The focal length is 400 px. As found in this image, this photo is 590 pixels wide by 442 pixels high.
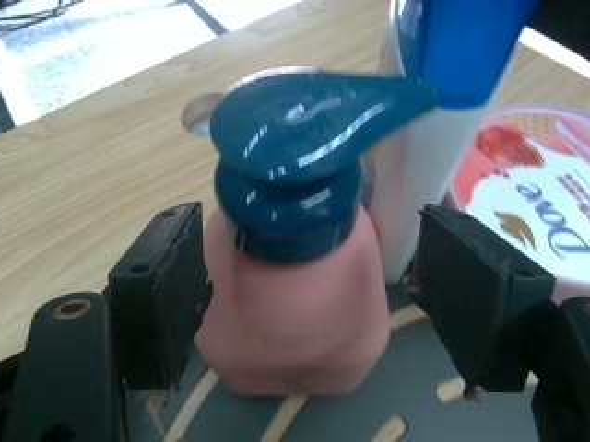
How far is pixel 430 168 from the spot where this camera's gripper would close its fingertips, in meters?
0.048

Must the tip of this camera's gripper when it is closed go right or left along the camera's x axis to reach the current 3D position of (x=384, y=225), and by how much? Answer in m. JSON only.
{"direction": "right", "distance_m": 0.032}

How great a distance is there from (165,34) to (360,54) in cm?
128.4

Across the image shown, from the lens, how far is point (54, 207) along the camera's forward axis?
0.254 metres

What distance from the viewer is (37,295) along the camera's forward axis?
219 mm

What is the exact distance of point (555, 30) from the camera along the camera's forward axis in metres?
1.058

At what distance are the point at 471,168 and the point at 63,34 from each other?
5.477ft

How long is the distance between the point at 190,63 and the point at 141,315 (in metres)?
0.312

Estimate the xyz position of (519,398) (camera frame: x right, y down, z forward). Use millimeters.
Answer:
(105, 84, 192)

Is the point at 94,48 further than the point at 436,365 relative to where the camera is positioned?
Yes

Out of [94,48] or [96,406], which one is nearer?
[96,406]

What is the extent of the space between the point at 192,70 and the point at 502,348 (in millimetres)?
319

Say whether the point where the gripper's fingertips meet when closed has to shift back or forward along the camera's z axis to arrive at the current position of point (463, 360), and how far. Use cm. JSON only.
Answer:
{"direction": "back", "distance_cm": 2.9}

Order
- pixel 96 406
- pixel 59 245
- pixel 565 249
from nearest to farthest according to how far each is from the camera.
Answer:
pixel 96 406 → pixel 565 249 → pixel 59 245

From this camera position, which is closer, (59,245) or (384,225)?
(384,225)

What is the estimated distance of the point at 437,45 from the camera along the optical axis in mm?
101

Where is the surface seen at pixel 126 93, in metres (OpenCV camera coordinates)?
(-0.137, -0.104, 0.316)

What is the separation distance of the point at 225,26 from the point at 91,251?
1362mm

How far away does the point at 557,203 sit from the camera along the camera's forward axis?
16.6 centimetres

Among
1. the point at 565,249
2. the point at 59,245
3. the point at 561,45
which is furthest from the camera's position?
the point at 561,45

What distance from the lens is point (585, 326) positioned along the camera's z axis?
64 millimetres

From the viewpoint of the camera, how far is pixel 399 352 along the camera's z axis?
0.668 feet

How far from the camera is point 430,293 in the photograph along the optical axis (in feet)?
0.319

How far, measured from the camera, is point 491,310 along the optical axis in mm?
76

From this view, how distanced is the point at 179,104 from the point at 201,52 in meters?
0.066

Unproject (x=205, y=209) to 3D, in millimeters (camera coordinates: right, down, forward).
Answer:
(-57, -8, 252)

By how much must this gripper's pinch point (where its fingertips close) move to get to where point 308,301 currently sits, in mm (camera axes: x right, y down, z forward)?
(1, 20, 26)
